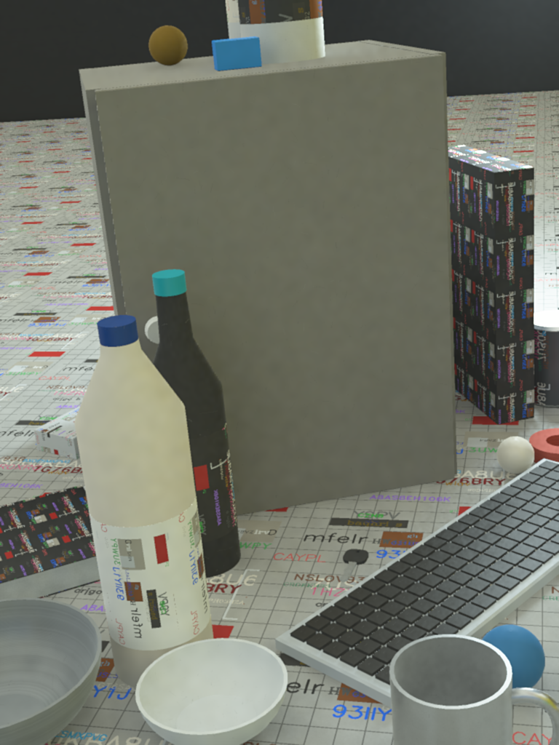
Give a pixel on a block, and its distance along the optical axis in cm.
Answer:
[236,53], 107.4 cm

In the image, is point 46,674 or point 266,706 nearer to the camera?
point 266,706

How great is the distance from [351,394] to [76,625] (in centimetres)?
39.3

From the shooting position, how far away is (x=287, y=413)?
1.136 metres

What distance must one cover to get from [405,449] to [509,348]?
0.220 metres

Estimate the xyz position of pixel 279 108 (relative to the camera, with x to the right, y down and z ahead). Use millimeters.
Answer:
(0, -253, 1027)

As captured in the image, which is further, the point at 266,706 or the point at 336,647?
the point at 336,647

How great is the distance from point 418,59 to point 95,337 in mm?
916

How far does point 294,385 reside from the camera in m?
1.126

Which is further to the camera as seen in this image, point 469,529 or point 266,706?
point 469,529

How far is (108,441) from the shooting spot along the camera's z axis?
0.815 meters

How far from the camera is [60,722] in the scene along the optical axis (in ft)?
2.631

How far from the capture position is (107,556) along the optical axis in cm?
86.0

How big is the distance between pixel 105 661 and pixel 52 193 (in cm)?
236.1

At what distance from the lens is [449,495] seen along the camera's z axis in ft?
3.843

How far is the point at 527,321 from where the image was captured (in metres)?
1.298

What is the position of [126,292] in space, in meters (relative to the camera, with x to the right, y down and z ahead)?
(-0.152, -0.080, 1.058)

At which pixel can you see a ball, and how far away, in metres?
[515, 455], 1.184 metres

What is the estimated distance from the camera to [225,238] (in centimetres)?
105.9
